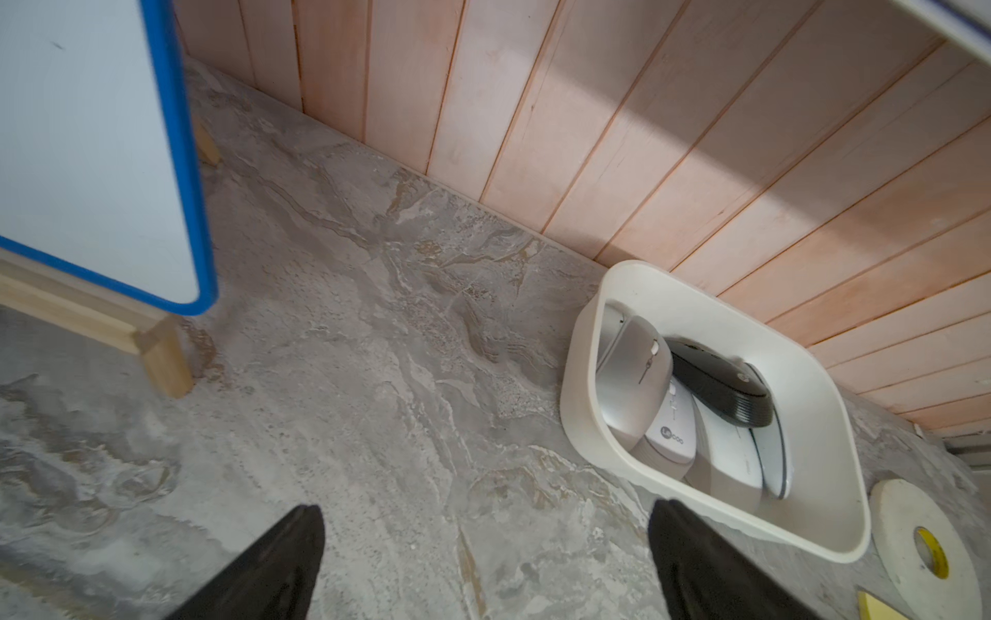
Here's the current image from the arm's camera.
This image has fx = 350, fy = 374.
fingertips to the black mouse at (724, 384) under 20 inches? (Y/N)
Y
Estimate the sideways and vertical offset of the white storage box at (820, 520) from the gripper's line of sight. Report lengths in inches. Roughly is fine.
To face the white storage box at (820, 520) head-on, the hand should translate 10 inches to the right and 7 inches down.
From fingertips to the silver oval plastic mouse at (635, 365), what's the distance (inches)? Roughly is fine.
The Euclidean distance from the gripper fingertips to the silver oval plastic mouse at (635, 365) is 8 inches.
